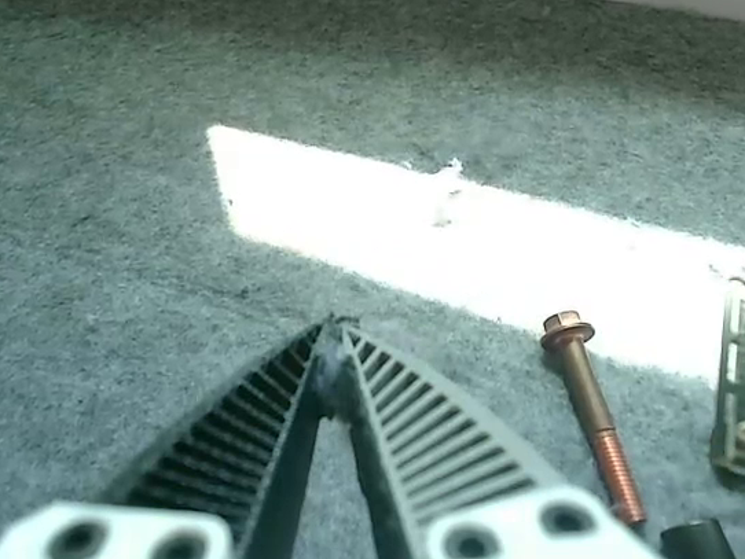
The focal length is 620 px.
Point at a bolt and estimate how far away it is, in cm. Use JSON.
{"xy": [591, 408], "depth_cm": 21.6}
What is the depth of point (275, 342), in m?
0.245
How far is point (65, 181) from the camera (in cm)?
30.1
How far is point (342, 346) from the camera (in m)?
0.117
